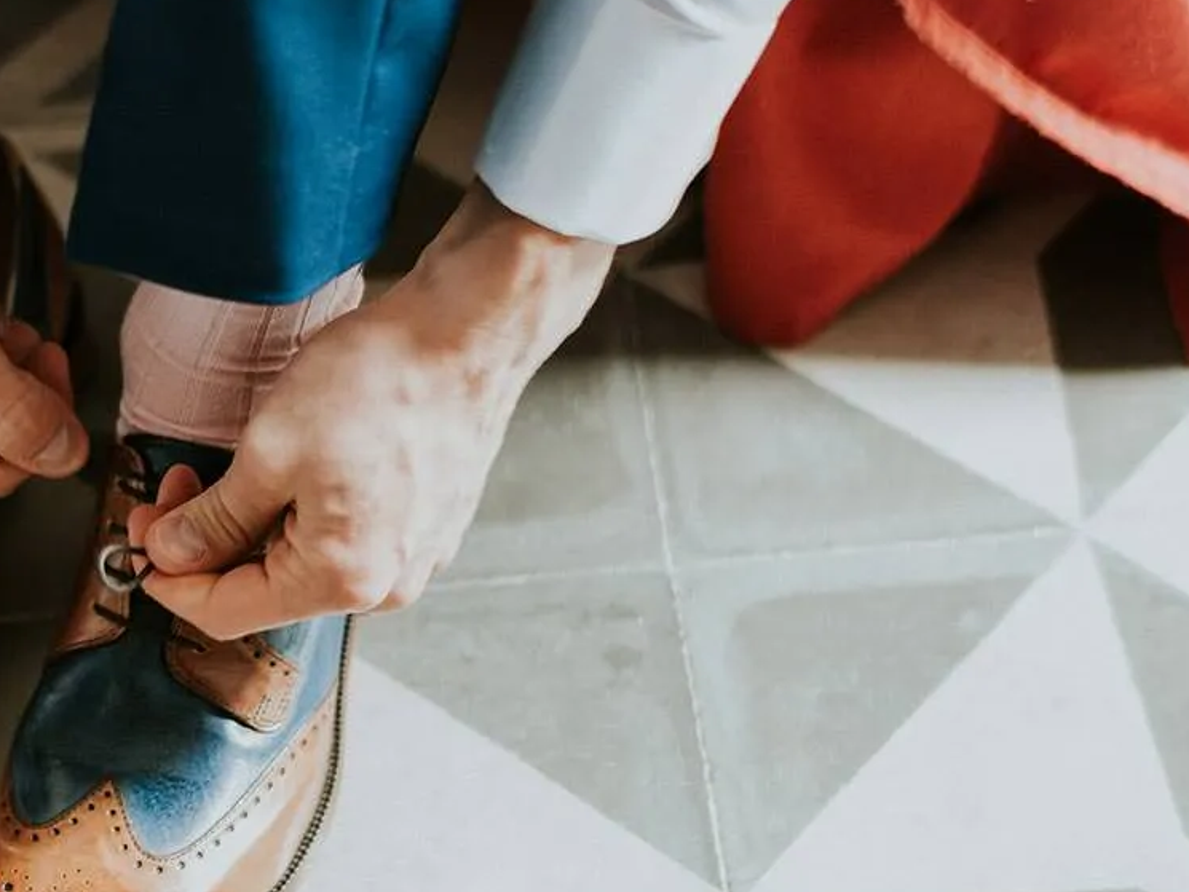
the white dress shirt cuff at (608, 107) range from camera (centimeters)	83.0
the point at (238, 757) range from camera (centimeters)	95.5
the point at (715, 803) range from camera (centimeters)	99.7
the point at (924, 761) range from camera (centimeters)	100.1
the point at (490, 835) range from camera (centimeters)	99.6
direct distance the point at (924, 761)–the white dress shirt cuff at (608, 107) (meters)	0.274
